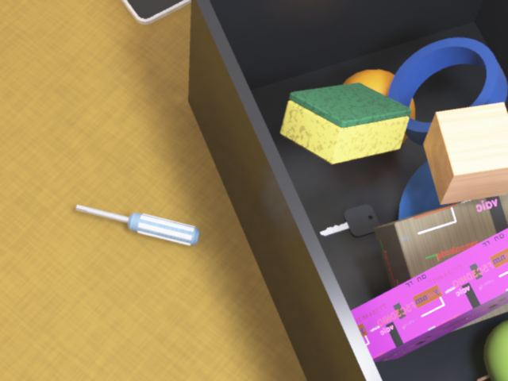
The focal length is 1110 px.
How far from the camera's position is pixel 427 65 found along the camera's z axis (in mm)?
935

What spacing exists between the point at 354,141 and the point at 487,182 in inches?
4.14

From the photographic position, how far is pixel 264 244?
896 millimetres

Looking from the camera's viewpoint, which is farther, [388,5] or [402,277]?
[388,5]

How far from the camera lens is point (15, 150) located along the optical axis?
97.9 cm

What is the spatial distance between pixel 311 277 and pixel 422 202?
217 mm

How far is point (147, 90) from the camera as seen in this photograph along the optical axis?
1.015 m

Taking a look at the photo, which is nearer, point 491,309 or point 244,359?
point 491,309

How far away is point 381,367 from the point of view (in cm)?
91.2

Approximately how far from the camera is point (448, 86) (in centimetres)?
103.6

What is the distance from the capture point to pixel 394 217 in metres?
0.973

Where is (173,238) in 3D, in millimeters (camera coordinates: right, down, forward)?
(-68, 41, 941)

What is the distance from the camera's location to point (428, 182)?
0.974 meters

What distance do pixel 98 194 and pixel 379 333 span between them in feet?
1.015

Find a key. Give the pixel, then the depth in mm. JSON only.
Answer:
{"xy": [356, 222], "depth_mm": 964}

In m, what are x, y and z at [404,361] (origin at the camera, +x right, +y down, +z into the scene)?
(0.124, 0.141, 0.915)

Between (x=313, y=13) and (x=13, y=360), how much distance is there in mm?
381

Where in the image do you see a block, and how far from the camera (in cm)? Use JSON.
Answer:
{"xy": [469, 152], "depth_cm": 82.0}

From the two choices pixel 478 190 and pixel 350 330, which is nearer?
pixel 350 330
